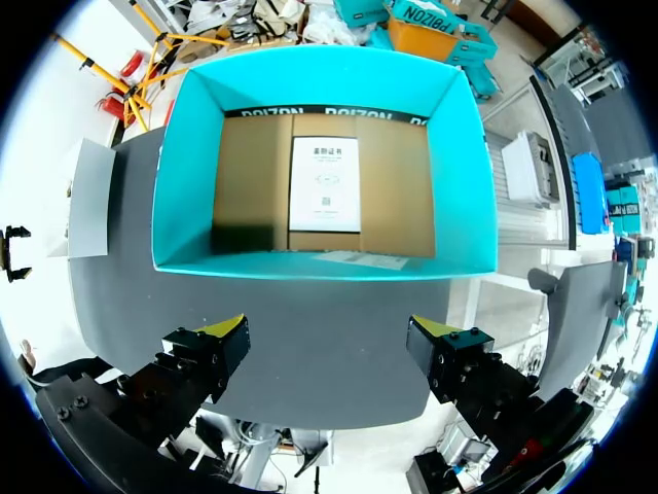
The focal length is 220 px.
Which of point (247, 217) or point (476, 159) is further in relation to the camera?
point (247, 217)

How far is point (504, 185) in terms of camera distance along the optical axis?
0.932 metres

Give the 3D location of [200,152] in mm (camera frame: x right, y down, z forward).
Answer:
(-200, -143, 277)

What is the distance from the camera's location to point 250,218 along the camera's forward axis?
34.3 cm

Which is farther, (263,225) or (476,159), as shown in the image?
(263,225)

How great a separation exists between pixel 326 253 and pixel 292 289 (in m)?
0.088

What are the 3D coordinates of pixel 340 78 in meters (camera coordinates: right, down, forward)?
(0.018, -0.237, 0.246)

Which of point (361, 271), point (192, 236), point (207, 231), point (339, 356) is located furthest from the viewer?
point (339, 356)

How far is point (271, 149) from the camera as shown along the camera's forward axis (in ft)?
1.117

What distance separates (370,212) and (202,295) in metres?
0.337

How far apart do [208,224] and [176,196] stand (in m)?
0.099

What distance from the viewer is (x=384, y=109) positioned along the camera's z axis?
0.310 m

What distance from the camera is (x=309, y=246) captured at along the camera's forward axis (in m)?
0.345

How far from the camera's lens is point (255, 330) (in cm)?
35.0

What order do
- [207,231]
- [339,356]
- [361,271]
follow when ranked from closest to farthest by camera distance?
[361,271] < [207,231] < [339,356]

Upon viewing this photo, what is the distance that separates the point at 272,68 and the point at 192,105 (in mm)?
128

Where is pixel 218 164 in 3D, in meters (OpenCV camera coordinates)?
(-0.200, -0.144, 0.339)

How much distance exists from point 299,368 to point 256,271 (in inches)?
9.79

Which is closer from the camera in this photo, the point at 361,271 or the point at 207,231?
the point at 361,271

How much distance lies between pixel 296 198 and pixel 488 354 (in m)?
0.328

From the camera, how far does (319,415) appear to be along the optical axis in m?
0.355

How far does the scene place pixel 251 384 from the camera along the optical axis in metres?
0.352

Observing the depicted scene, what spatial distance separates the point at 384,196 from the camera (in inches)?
13.41
